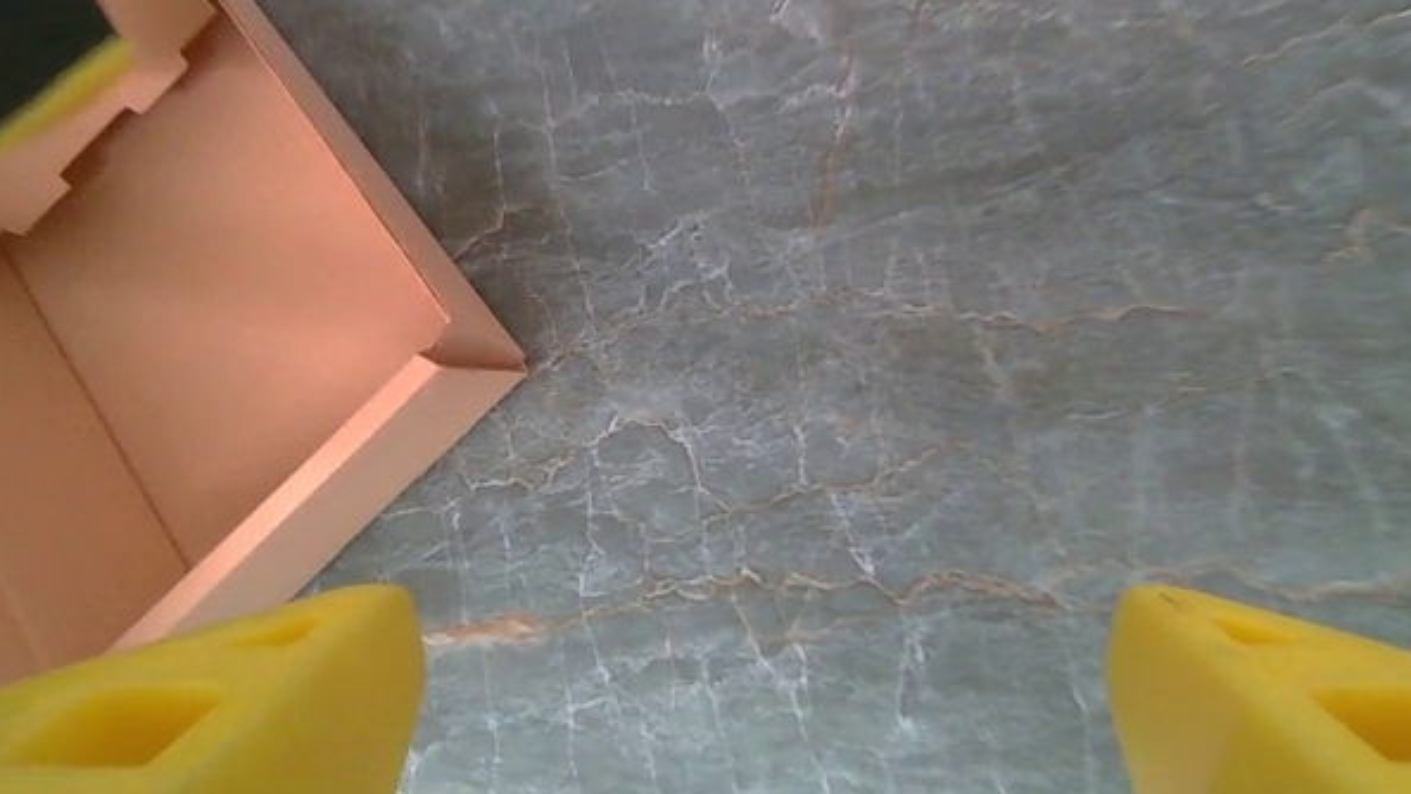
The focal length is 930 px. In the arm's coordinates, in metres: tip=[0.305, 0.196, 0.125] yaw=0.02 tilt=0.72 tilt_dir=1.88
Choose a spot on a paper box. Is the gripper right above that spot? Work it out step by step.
Paper box: pixel (241, 345)
Where the gripper would land: (885, 558)
Error right in the picture ~ -0.161 m
Error up in the picture ~ 0.050 m
Picture right, in the arm's axes = (cos(yaw), sin(yaw)) = (cos(0.02), sin(0.02)) = (1.000, 0.020)
Picture up, in the arm's axes = (-sin(yaw), cos(yaw)) = (-0.020, 1.000)
Move = error right * picture right + error up * picture up = -0.161 * (1.000, 0.020) + 0.050 * (-0.020, 1.000) = (-0.162, 0.047) m
Goal = tip + move = (0.305, 0.196) + (-0.162, 0.047) = (0.143, 0.243) m
Distance to move = sqrt((-0.162)**2 + 0.047**2) = 0.169 m
Lined up (within 0.02 m)? 0.169 >= 0.02, so no
